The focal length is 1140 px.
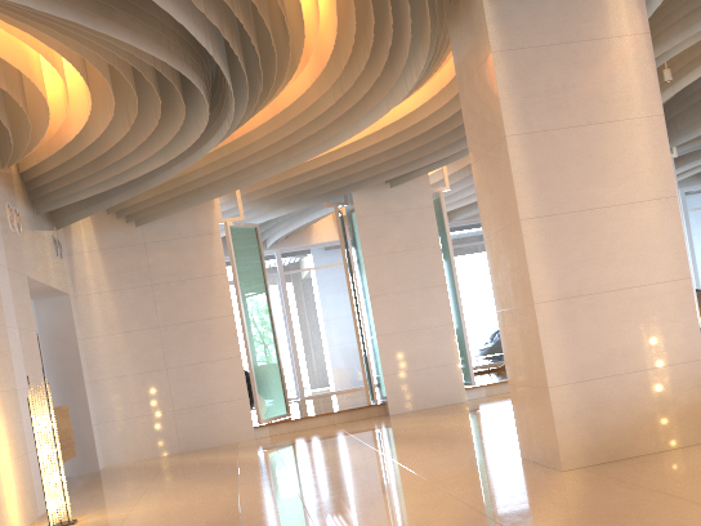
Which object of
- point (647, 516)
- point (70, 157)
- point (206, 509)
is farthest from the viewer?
point (70, 157)

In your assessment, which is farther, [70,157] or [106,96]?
[70,157]

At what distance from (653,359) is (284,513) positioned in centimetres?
303

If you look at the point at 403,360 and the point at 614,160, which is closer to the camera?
the point at 614,160

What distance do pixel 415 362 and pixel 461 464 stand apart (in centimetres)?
810

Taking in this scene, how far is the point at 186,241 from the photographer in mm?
17932

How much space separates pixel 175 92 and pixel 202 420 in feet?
24.5

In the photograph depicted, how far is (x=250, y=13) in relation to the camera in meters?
9.59

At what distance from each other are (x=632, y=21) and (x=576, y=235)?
5.52 feet

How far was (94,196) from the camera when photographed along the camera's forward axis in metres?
15.6

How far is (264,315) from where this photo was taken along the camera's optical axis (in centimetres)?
1863

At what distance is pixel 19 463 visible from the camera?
11270mm

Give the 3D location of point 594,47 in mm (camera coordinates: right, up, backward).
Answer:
(1826, 1613, -8526)

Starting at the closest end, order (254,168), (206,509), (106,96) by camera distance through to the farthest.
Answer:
(206,509) < (106,96) < (254,168)

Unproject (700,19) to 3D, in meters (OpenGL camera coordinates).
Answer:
(3.21, 2.24, -10.41)

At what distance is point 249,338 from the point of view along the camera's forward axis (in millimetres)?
18034

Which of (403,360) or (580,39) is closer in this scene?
(580,39)

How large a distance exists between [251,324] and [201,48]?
28.7ft

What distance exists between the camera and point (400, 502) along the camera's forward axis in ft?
26.8

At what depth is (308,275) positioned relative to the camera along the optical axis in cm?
2551

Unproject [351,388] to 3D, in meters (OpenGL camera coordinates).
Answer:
(0.02, -2.78, -25.30)

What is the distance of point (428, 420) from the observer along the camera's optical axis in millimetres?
15309

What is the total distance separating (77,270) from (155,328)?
143cm
